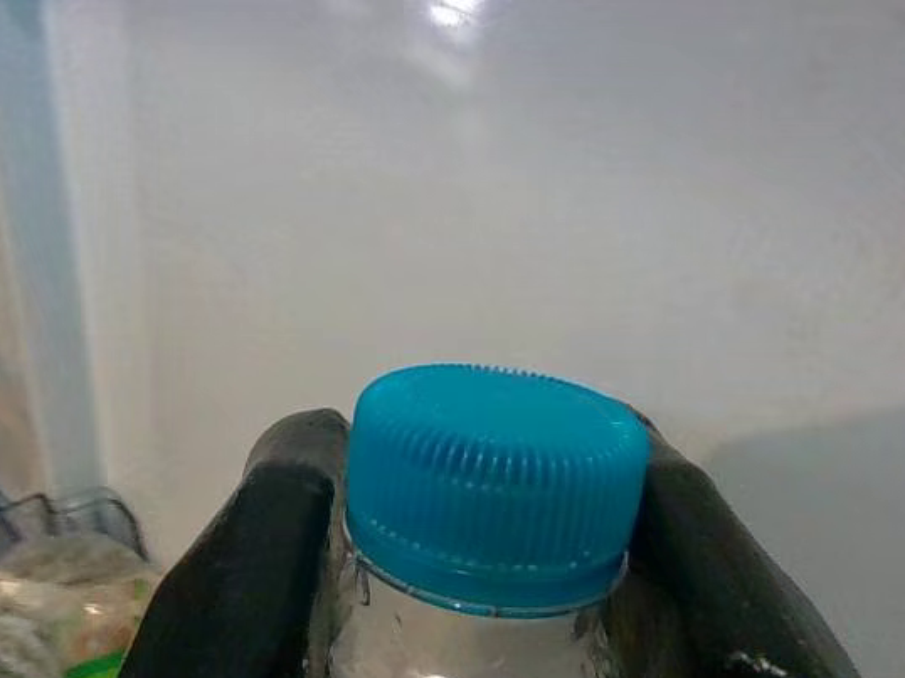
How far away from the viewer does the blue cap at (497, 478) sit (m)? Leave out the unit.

0.061

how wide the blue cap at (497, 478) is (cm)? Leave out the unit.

3.0

